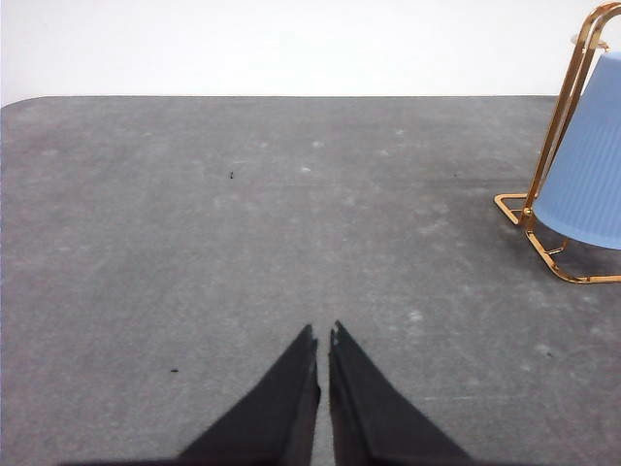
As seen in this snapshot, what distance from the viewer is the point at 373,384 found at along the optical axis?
91mm

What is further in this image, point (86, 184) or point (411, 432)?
point (86, 184)

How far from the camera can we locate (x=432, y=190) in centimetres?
43.7

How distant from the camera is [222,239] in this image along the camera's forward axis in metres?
0.358

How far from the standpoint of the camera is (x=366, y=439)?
2.86 inches

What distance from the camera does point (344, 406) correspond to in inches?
3.39

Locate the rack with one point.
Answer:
[543, 175]

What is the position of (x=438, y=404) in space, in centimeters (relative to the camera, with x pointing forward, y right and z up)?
(23.4, 6.1, -9.1)

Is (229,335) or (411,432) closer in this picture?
(411,432)

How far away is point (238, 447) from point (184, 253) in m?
0.287

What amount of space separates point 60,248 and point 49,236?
0.023m

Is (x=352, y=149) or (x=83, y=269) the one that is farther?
(x=352, y=149)

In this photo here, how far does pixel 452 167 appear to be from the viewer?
1.585 ft

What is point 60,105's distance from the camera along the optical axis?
2.088 feet

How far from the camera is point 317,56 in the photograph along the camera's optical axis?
66.1 centimetres

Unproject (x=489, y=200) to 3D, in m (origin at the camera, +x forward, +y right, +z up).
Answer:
(0.422, 0.159, 0.030)

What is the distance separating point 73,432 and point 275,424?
0.192 metres

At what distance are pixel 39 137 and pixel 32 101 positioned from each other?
16.3cm
